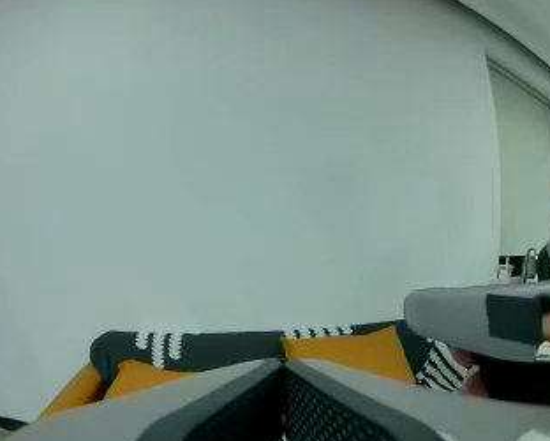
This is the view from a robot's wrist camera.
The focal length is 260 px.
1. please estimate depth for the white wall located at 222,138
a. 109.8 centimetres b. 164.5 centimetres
a. 109.8 centimetres
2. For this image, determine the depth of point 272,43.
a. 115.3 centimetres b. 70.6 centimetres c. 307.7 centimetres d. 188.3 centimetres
a. 115.3 centimetres
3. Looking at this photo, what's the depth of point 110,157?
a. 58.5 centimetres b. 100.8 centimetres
b. 100.8 centimetres
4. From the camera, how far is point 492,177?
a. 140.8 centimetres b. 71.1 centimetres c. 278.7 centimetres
a. 140.8 centimetres
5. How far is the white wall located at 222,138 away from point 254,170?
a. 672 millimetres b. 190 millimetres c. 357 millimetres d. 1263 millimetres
b. 190 millimetres
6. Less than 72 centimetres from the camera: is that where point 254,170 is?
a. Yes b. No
b. No
